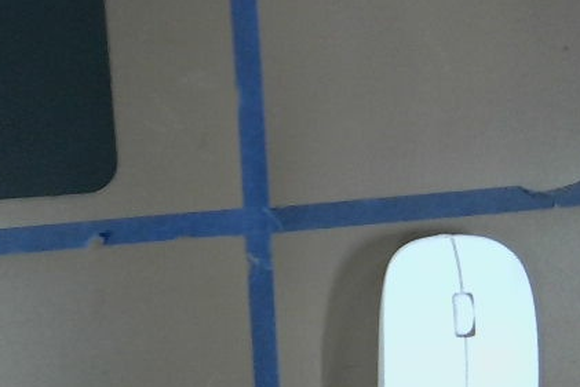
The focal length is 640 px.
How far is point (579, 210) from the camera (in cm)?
25.0
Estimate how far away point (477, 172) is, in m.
0.245
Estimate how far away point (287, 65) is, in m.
0.236
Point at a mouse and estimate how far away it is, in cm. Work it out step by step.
Location: (456, 307)
Edges: (379, 378), (537, 378)
Apparent size = 537 - 379 = 158 px
Physical size ~ 5.8 cm
Distance = focal length * physical size / apparent size = 640 * 5.8 / 158 = 23.5 cm
